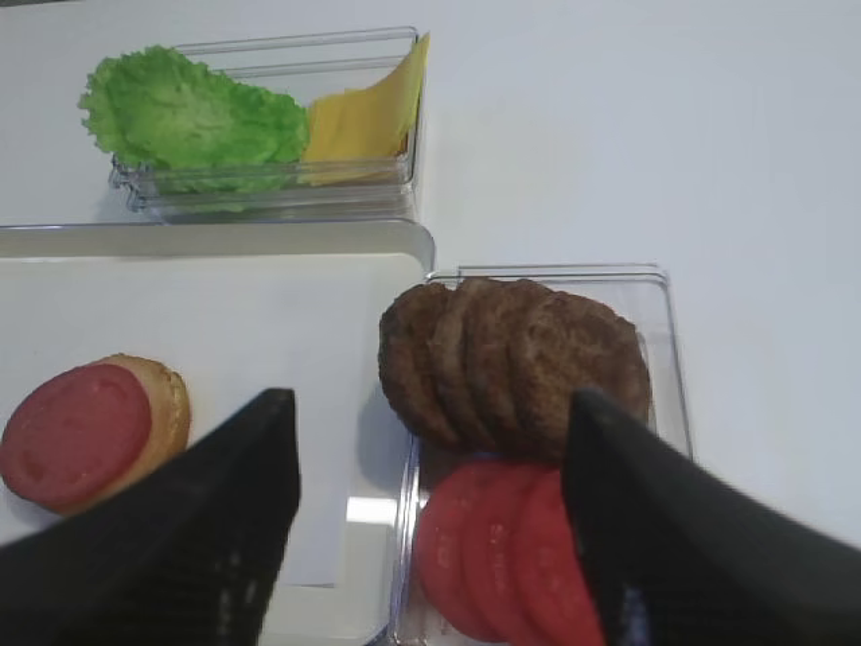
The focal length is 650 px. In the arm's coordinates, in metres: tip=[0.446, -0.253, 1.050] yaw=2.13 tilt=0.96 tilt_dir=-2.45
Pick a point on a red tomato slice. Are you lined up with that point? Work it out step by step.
Red tomato slice: pixel (548, 575)
Spot straight below the gripper: (508, 606)
Error right in the picture ≈ 0.019 m
Error up in the picture ≈ 0.012 m
Picture right, in the arm's axes = (cos(yaw), sin(yaw)) = (cos(2.13), sin(2.13)) = (-0.531, 0.848)
Picture up, in the arm's axes = (-sin(yaw), cos(yaw)) = (-0.848, -0.531)
Move = error right * picture right + error up * picture up = 0.019 * (-0.531, 0.848) + 0.012 * (-0.848, -0.531) = (-0.020, 0.010) m
Target = tip + move = (0.446, -0.253) + (-0.020, 0.010) = (0.426, -0.243) m
Length of the move = sqrt((-0.020)^2 + 0.010^2) = 0.022 m
Lined up (within 0.02 m)? 0.022 >= 0.02, so no
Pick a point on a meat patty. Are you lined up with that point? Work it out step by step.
Meat patty: pixel (408, 323)
Spot straight below the gripper: (508, 606)
Error right in the picture ≈ -0.038 m
Error up in the picture ≈ 0.120 m
Picture right, in the arm's axes = (cos(yaw), sin(yaw)) = (cos(2.13), sin(2.13)) = (-0.531, 0.848)
Picture up, in the arm's axes = (-sin(yaw), cos(yaw)) = (-0.848, -0.531)
Move = error right * picture right + error up * picture up = -0.038 * (-0.531, 0.848) + 0.120 * (-0.848, -0.531) = (-0.082, -0.096) m
Target = tip + move = (0.446, -0.253) + (-0.082, -0.096) = (0.364, -0.349) m
Length of the move = sqrt((-0.082)^2 + (-0.096)^2) = 0.126 m
Lined up (within 0.02 m)? 0.126 >= 0.02, so no
